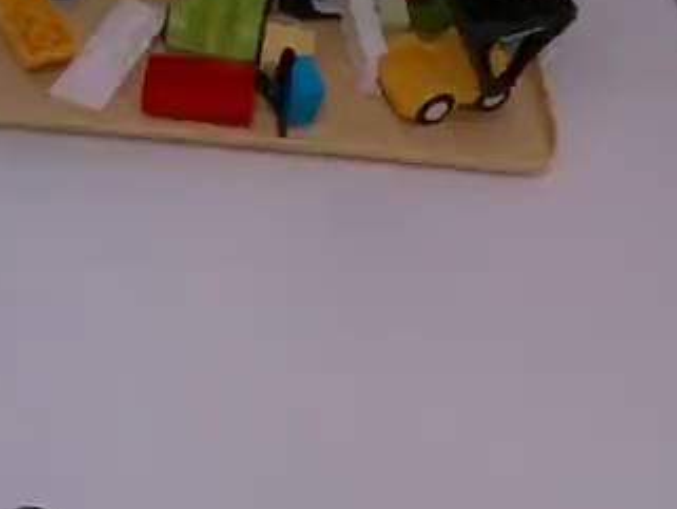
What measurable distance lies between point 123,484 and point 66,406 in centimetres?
4.8

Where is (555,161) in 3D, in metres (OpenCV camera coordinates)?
(0.151, -0.065, 0.562)

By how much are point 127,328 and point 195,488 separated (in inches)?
3.64

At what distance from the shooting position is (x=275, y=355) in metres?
0.45

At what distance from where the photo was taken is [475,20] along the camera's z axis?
1.394 ft

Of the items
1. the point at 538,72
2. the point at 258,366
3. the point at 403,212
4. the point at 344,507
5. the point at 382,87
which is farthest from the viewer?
the point at 538,72

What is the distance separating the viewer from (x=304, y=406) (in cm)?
43.5

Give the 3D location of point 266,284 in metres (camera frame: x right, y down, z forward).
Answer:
(-0.038, 0.016, 0.472)

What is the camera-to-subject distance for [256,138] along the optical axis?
51.7 centimetres

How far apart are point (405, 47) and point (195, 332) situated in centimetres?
24.6

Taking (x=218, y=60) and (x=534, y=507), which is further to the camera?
(x=218, y=60)

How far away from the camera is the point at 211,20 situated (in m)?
0.54

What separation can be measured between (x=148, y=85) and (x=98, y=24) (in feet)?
0.26

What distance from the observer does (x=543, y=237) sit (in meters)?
0.52

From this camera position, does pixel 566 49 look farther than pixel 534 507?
Yes

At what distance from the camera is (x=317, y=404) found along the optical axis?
43.7 centimetres

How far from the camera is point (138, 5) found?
1.827ft

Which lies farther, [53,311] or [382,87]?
[382,87]

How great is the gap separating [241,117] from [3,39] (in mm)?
150

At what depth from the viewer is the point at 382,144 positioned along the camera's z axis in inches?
21.22

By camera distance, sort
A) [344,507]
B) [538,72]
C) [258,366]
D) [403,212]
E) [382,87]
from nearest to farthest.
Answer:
[344,507] → [258,366] → [403,212] → [382,87] → [538,72]

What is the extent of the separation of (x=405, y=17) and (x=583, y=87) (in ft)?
0.49

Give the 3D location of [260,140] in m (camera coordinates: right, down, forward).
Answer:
(-0.046, -0.070, 0.517)
